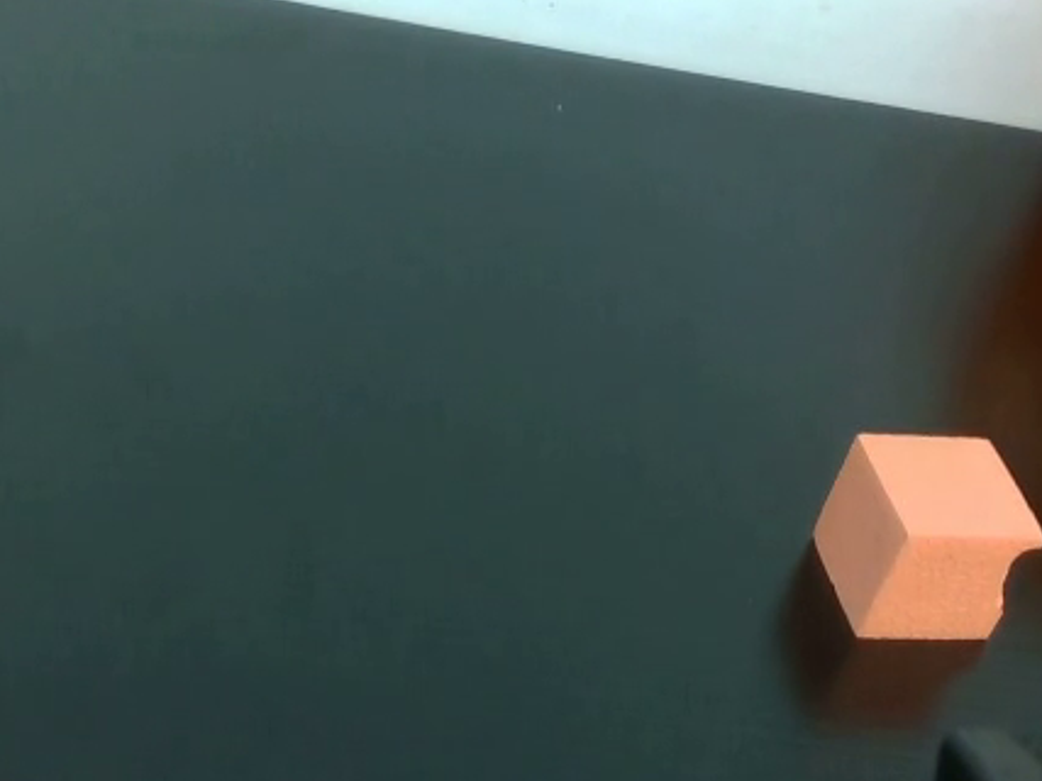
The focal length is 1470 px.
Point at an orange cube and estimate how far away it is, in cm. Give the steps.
Pixel: (923, 538)
Edges: (929, 435), (929, 640)
Span in pixels = 640 − 435 = 205 px
Real span ≈ 5.4 cm
Depth = focal length × real span / span in pixels = 1470 × 5.4 / 205 = 38.7 cm
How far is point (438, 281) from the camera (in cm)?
47.7
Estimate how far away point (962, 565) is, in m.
0.37
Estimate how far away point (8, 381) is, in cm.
40.6
